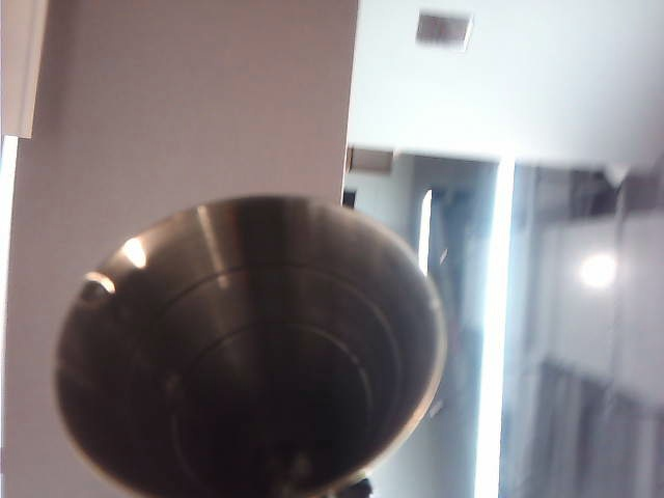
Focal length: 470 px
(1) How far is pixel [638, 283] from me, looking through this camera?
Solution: Around 2.46 meters
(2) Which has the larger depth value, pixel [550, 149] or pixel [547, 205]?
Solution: Pixel [547, 205]
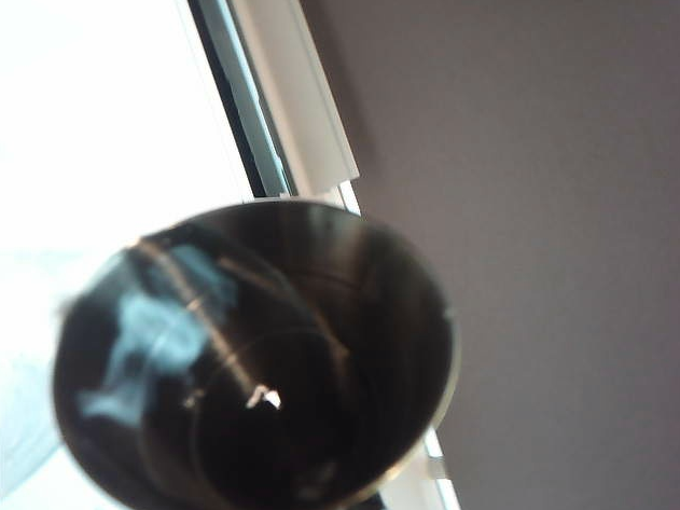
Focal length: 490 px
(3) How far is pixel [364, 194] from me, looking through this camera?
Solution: Around 0.52 meters
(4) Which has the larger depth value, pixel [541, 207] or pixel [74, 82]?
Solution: Pixel [541, 207]
